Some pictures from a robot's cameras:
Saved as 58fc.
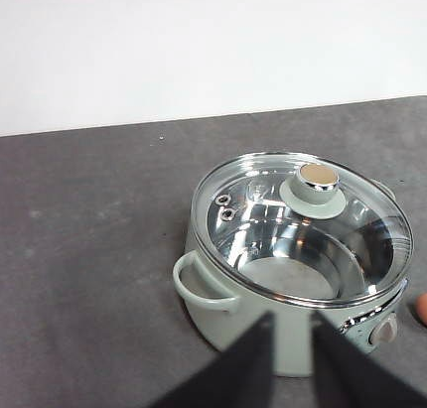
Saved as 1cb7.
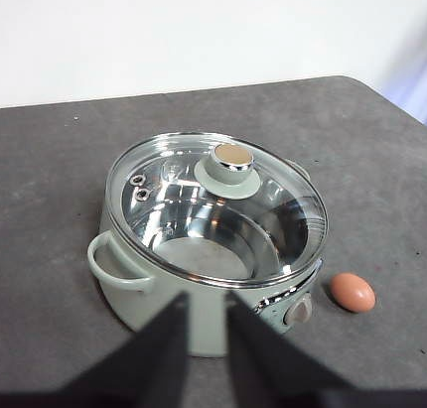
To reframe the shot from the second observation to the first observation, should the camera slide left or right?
Left.
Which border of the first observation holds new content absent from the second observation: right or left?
Left.
